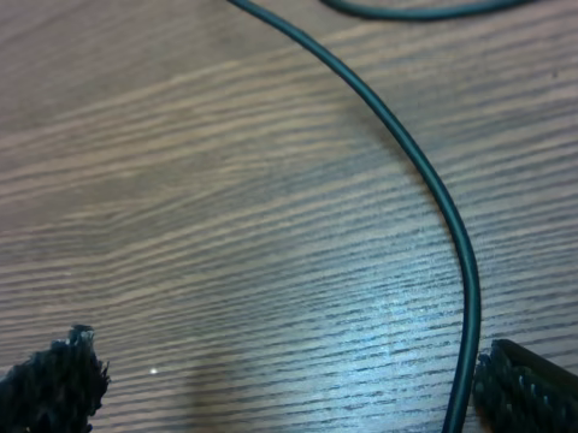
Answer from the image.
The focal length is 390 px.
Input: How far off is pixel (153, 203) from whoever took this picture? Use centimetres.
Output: 17.0 cm.
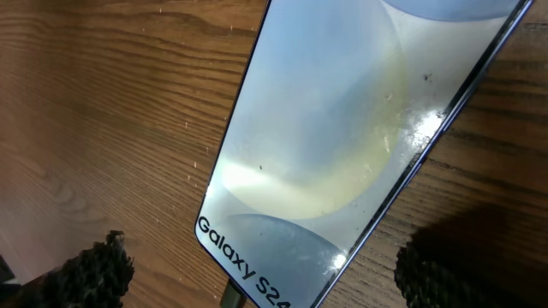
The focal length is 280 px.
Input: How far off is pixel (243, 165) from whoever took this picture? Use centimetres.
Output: 12.5 cm.
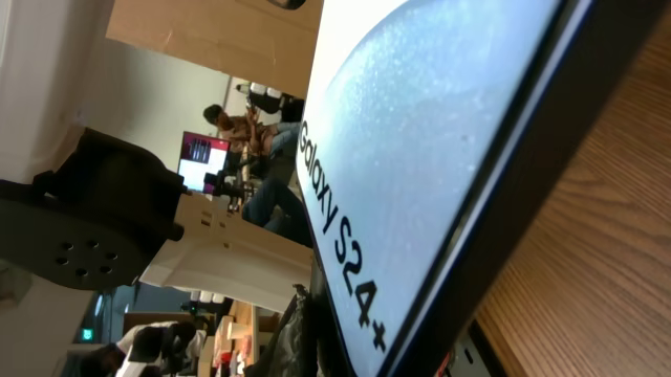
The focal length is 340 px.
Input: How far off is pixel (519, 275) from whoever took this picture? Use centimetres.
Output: 35.9 cm.
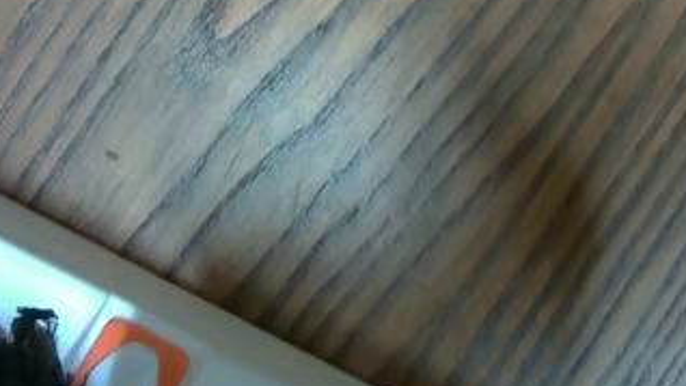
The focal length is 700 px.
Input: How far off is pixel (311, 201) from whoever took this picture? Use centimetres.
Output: 13.9 cm.
